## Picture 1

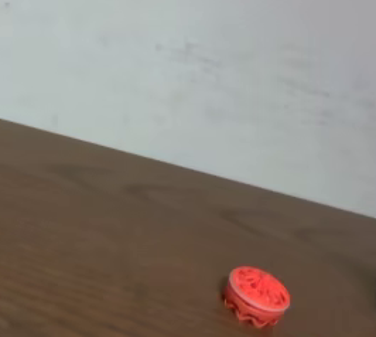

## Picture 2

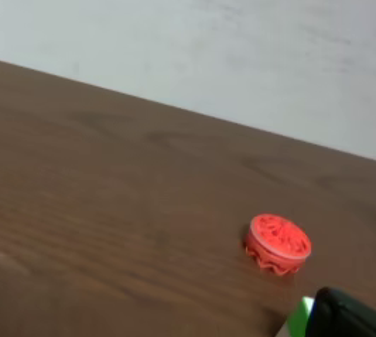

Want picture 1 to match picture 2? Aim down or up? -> down
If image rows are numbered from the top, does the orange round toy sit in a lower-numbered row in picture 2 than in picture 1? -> yes
